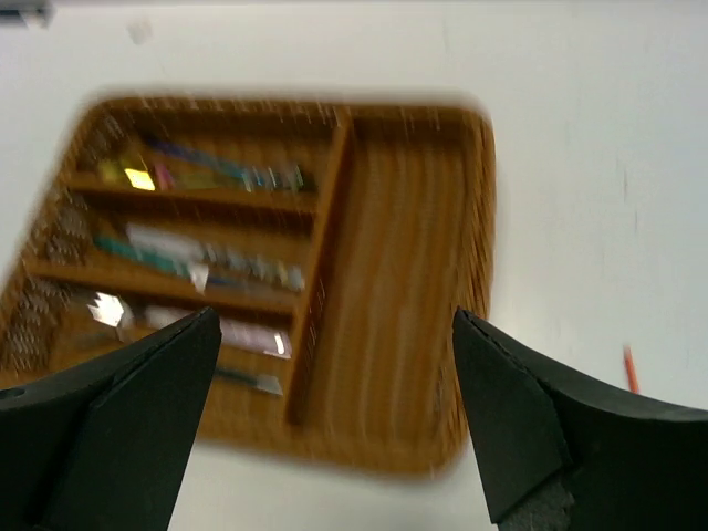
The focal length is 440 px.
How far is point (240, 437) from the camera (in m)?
0.301
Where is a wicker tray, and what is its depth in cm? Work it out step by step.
Position in the image: (392, 238)
Endpoints: (223, 440), (277, 101)
Size in the image = sqrt((277 - 223)^2 + (440 - 101)^2) = 343 px
Actual size ≈ 28.9 cm
Depth = focal length * actual size / size in the image = 440 * 28.9 / 343 = 37.1 cm
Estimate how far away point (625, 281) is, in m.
0.348
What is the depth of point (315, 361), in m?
0.359
